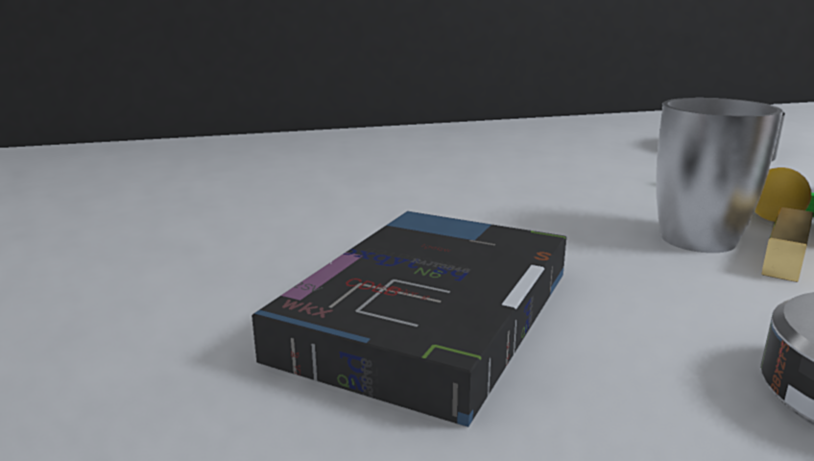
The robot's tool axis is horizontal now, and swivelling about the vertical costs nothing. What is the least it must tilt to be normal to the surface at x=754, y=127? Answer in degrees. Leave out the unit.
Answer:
0
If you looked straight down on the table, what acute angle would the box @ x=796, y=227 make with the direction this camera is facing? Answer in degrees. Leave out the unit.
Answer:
34
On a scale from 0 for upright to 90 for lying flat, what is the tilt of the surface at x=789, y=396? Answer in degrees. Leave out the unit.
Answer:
0
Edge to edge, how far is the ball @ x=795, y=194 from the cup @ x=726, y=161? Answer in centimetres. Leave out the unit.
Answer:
3.4
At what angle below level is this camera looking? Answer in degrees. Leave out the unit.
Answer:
21
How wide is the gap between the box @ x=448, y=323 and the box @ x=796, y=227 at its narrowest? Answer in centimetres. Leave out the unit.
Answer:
12.7
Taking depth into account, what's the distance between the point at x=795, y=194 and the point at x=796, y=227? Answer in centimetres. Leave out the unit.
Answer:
7.3
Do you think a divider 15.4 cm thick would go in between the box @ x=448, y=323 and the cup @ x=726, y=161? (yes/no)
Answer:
no
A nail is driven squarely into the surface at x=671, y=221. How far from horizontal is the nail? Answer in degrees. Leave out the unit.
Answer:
12
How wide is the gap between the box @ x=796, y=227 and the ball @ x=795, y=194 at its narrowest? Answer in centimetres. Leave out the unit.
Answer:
2.7
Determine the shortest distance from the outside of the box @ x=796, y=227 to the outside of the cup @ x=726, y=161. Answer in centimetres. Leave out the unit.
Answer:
1.4
